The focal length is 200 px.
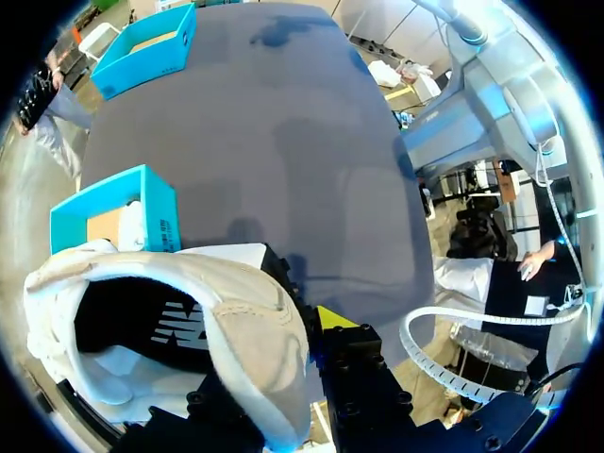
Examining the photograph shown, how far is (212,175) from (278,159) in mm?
148

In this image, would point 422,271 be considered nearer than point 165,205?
No

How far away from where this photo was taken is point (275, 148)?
0.420 metres

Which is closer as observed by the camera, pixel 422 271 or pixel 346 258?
pixel 346 258

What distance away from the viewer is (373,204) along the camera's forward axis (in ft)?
1.542

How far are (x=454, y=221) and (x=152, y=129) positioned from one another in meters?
2.377

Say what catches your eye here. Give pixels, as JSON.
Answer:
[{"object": "shoe", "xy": [241, 322]}]

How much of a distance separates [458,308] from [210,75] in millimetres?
1432

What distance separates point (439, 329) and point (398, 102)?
2415 millimetres

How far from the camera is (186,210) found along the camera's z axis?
1.184ft

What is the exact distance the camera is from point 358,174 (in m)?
0.467

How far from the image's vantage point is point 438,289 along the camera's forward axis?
871 millimetres

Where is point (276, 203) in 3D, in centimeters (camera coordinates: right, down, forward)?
(-4.9, -5.8, 41.0)

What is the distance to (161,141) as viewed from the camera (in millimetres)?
352

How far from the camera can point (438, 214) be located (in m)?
1.561

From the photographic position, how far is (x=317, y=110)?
458 mm

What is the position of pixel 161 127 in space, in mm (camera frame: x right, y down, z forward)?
(-339, -253, 353)
